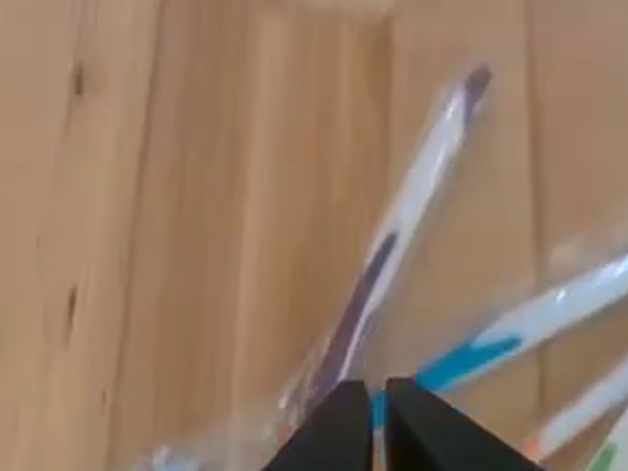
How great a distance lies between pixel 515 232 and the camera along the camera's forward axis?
214 mm

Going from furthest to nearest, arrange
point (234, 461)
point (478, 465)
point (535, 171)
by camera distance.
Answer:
point (535, 171), point (234, 461), point (478, 465)

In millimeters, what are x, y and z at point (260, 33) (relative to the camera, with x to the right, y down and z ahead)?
(-18, -67, 240)

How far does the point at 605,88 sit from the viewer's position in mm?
229

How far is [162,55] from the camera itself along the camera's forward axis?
0.783 ft

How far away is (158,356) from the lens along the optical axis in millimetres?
205

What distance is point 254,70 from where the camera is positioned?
0.23 m

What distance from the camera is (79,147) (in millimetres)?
228

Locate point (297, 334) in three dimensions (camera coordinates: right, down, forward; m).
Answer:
(-0.005, 0.029, 0.206)

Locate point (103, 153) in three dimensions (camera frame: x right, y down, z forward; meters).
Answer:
(-0.067, -0.026, 0.227)

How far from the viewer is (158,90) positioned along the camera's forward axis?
0.23m

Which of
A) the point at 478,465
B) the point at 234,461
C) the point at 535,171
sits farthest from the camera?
the point at 535,171

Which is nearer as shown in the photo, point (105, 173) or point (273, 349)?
point (273, 349)

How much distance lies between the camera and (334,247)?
214mm

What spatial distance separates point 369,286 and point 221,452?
64mm

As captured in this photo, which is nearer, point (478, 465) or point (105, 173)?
point (478, 465)

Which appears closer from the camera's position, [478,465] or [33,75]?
[478,465]

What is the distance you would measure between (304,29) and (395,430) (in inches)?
7.00

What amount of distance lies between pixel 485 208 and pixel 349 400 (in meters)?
0.13

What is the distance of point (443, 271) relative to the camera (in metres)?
0.21

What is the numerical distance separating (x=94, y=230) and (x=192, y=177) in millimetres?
34

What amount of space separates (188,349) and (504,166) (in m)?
0.11

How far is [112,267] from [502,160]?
12.5 cm
